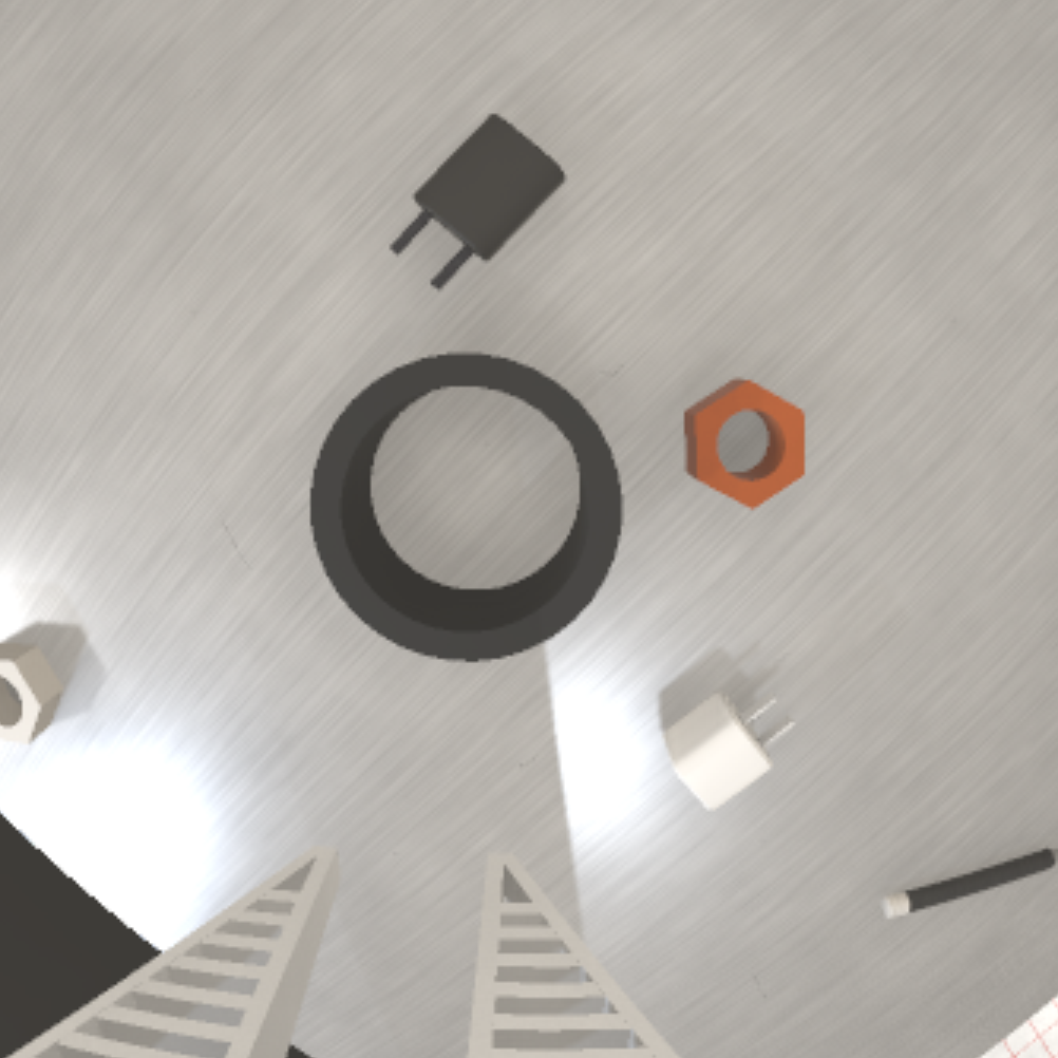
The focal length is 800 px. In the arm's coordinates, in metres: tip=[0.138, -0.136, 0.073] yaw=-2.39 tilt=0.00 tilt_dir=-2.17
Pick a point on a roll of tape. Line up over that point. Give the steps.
Roll of tape: at (419, 597)
Spot straight below the gripper: (462, 649)
Offset right in the image ≈ -0.016 m
Offset up in the image ≈ 0.011 m
Image right, in the arm's axes = (cos(yaw), sin(yaw)) = (cos(-2.39), sin(-2.39)) = (-0.731, -0.683)
Image up, in the arm's axes = (-sin(yaw), cos(yaw)) = (0.683, -0.731)
Move = offset right · image right + offset up · image up = -0.016 · (-0.731, -0.683) + 0.011 · (0.683, -0.731) = (0.019, 0.003) m
Target = tip + move = (0.138, -0.136) + (0.019, 0.003) = (0.157, -0.133) m
Length of the move = √(0.019² + 0.003²) = 0.019 m
Lined up before moving (within 0.02 m)? 0.019 < 0.02, so yes
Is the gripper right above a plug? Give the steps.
Plug: at (720, 749)
Spot straight below the gripper: (462, 649)
Offset right in the image ≈ 0.090 m
Offset up in the image ≈ -0.043 m
Image right, in the arm's axes = (cos(yaw), sin(yaw)) = (cos(-2.39), sin(-2.39)) = (-0.731, -0.683)
Image up, in the arm's axes = (-sin(yaw), cos(yaw)) = (0.683, -0.731)
Move = offset right · image right + offset up · image up = 0.090 · (-0.731, -0.683) + (-0.043) · (0.683, -0.731) = (-0.095, -0.030) m
Target = tip + move = (0.138, -0.136) + (-0.095, -0.030) = (0.043, -0.166) m
Length of the move = √((-0.095)² + (-0.030)²) = 0.100 m
Lined up (within 0.02 m)? 0.100 ≥ 0.02, so no
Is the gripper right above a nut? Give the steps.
Nut: at (777, 445)
Spot straight below the gripper: (462, 649)
Offset right in the image ≈ 0.108 m
Offset up in the image ≈ 0.063 m
Image right, in the arm's axes = (cos(yaw), sin(yaw)) = (cos(-2.39), sin(-2.39)) = (-0.731, -0.683)
Image up, in the arm's axes = (-sin(yaw), cos(yaw)) = (0.683, -0.731)
Move = offset right · image right + offset up · image up = 0.108 · (-0.731, -0.683) + 0.063 · (0.683, -0.731) = (-0.036, -0.120) m
Target = tip + move = (0.138, -0.136) + (-0.036, -0.120) = (0.102, -0.256) m
Length of the move = √((-0.036)² + (-0.120)²) = 0.125 m
Lined up (within 0.02 m)? 0.125 ≥ 0.02, so no
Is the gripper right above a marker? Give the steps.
Marker: at (974, 882)
Spot straight below the gripper: (462, 649)
Offset right in the image ≈ 0.235 m
Offset up in the image ≈ -0.137 m
Image right, in the arm's axes = (cos(yaw), sin(yaw)) = (cos(-2.39), sin(-2.39)) = (-0.731, -0.683)
Image up, in the arm's axes = (-sin(yaw), cos(yaw)) = (0.683, -0.731)
Move = offset right · image right + offset up · image up = 0.235 · (-0.731, -0.683) + (-0.137) · (0.683, -0.731) = (-0.265, -0.060) m
Target = tip + move = (0.138, -0.136) + (-0.265, -0.060) = (-0.127, -0.196) m
Length of the move = √((-0.265)² + (-0.060)²) = 0.272 m
Lined up (within 0.02 m)? 0.272 ≥ 0.02, so no
